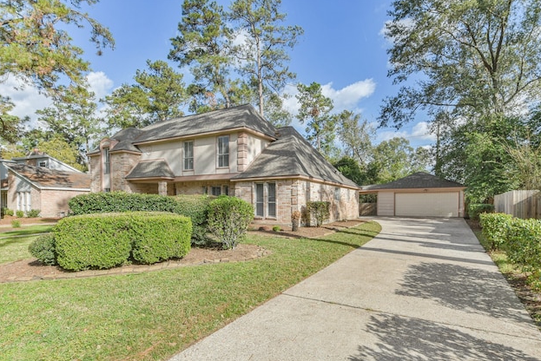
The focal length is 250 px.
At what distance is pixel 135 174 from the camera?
16.8 metres

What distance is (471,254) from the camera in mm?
7624

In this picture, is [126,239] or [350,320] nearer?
[350,320]

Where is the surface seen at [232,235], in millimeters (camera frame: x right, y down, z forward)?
(-1158, 1662, 7601)

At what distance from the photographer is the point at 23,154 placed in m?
36.1

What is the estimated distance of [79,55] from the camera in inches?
599

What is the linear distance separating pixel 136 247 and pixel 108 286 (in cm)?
127

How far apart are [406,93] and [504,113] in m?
6.38

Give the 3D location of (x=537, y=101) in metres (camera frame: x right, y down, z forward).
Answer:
(19.24, -5.66, 18.34)

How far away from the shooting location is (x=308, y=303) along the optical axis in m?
4.11

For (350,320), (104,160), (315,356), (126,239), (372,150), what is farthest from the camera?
(372,150)

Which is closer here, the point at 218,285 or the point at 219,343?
the point at 219,343

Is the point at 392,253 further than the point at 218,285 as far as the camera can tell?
Yes

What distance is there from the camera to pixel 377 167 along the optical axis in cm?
3047

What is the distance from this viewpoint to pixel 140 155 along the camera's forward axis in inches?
717

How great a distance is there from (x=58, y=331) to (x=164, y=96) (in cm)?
3122

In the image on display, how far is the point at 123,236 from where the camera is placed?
5.64 m

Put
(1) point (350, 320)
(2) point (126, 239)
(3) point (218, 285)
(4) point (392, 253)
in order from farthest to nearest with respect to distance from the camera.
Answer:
1. (4) point (392, 253)
2. (2) point (126, 239)
3. (3) point (218, 285)
4. (1) point (350, 320)

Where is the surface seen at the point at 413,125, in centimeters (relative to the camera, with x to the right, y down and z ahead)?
(1272, -491, 2255)

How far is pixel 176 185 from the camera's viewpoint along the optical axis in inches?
681

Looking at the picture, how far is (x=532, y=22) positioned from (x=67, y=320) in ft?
84.8

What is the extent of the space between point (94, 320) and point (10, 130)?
23762mm

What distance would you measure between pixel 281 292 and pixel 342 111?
33987 mm
